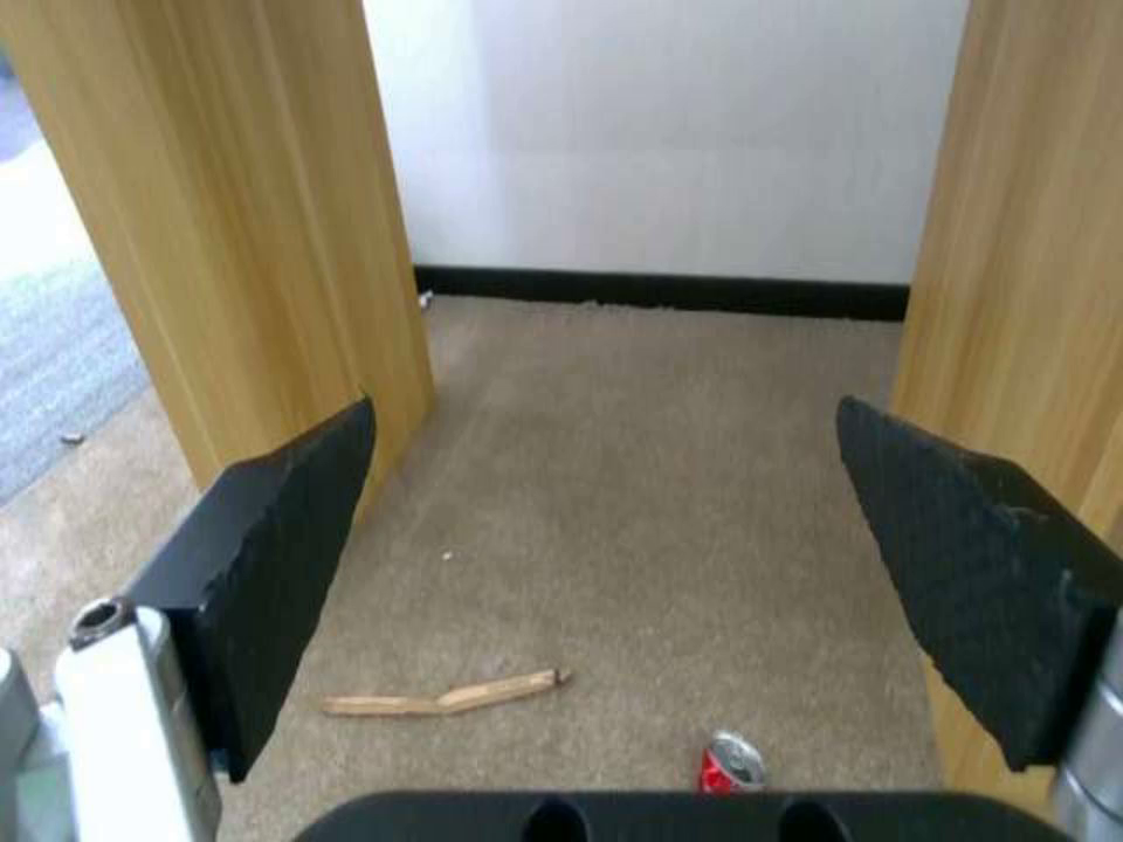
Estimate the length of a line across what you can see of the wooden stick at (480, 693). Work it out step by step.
Actual size ~ 23.8 cm
Edge pixels: (330, 713), (563, 683)
Apparent size = sqrt((563 - 330)**2 + (713 - 683)**2) = 235 px
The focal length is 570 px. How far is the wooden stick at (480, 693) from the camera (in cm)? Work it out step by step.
Distance from the camera = focal length * actual size / apparent size = 570 * 23.8 / 235 = 57.7 cm
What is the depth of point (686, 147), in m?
0.92
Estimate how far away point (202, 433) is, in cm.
53.1
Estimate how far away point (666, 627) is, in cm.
59.7
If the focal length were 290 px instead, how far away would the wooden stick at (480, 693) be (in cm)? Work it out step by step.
Distance from the camera = focal length * actual size / apparent size = 290 * 23.8 / 235 = 29.4 cm
